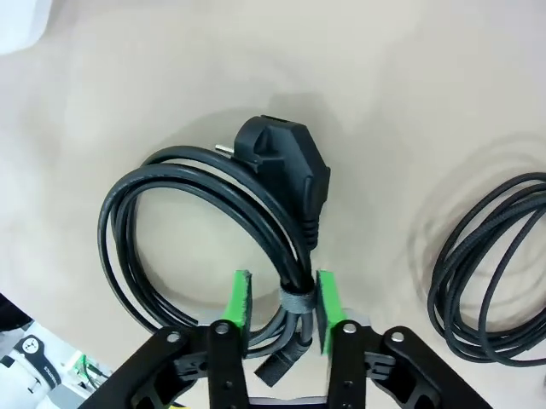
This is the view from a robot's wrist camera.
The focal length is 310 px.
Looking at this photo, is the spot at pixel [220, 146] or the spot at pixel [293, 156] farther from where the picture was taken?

The spot at pixel [220, 146]

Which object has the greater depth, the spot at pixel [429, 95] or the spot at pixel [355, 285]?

The spot at pixel [355, 285]

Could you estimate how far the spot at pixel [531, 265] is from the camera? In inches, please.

6 inches

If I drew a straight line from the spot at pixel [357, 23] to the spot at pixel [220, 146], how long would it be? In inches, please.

4 inches

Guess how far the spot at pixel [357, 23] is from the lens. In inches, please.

5 inches

